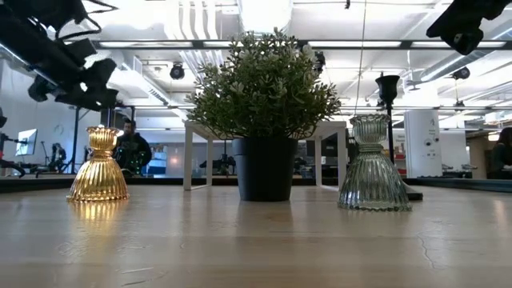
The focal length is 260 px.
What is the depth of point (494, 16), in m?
0.409
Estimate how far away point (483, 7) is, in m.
0.377
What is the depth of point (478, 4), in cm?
38.1
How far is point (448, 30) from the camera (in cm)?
41.1
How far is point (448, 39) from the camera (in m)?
0.492
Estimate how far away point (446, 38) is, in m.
0.494
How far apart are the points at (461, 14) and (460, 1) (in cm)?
2.5
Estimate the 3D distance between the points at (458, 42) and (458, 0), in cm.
10.5
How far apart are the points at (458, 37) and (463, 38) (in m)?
0.012
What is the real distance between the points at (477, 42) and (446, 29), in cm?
9.8
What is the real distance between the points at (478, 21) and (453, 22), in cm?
4.7
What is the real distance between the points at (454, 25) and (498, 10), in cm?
7.2
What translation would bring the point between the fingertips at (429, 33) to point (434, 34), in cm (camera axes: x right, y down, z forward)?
0.7, 0.2, -0.2
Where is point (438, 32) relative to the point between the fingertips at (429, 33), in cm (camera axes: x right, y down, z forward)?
1.1, 0.2, -0.7
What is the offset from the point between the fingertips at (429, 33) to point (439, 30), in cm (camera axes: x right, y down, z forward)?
1.0, 0.0, -0.9
